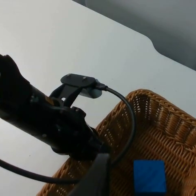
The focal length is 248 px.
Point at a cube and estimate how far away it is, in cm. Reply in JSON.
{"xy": [149, 177], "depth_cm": 36.6}
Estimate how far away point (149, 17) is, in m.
0.59
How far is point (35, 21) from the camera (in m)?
0.61
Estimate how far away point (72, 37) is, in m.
0.59
